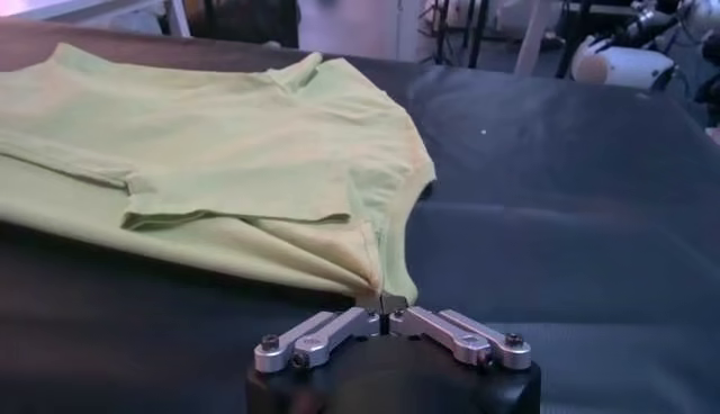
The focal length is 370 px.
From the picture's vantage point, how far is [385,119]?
40.0cm

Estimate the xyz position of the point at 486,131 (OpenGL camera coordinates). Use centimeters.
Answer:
(14.1, 9.3, -41.6)

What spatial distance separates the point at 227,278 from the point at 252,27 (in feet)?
6.087

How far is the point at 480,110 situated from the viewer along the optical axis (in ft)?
1.482

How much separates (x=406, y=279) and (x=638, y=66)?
262.7 cm

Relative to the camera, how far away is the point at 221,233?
0.260 metres

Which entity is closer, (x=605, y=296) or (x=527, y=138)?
(x=605, y=296)

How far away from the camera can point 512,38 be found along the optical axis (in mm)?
3175

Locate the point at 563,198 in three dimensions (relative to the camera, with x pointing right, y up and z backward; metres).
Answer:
(0.180, 0.013, -0.329)

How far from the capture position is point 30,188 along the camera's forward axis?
0.987 ft

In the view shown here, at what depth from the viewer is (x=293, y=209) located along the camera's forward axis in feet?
0.908

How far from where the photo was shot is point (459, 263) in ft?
0.885

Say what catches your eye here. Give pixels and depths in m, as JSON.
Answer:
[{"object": "T-shirt", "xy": [226, 170], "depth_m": 0.314}]

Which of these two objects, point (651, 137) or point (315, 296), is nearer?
point (315, 296)

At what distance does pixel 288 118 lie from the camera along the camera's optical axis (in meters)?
0.407

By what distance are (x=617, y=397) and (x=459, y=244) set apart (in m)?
0.131

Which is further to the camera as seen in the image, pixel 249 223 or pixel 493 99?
pixel 493 99

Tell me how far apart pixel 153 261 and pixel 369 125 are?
240 mm
